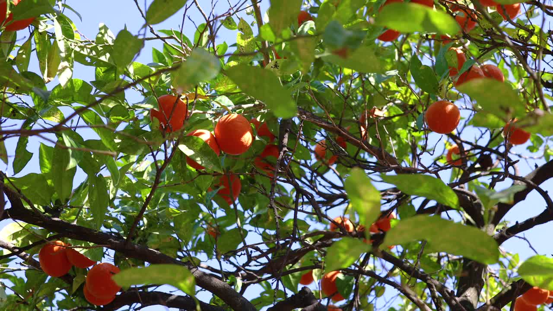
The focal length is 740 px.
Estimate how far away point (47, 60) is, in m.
1.197
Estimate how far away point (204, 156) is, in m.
1.123
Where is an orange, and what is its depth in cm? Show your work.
Position in the image: (234, 134)
Edge pixels: (226, 114), (241, 153)
Span in the image = sqrt((241 - 226)**2 + (153 - 114)**2) = 42 px
Real span ~ 6.7 cm
Depth = focal length * real span / span in the image = 740 * 6.7 / 42 = 118.0 cm
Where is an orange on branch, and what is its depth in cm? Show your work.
Position in the image: (208, 141)
Edge pixels: (195, 168), (208, 130)
Span in the image = sqrt((208 - 195)**2 + (168 - 130)**2) = 40 px
Real span ~ 6.5 cm
Depth = focal length * real span / span in the image = 740 * 6.5 / 40 = 120.2 cm
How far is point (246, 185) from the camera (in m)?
1.568
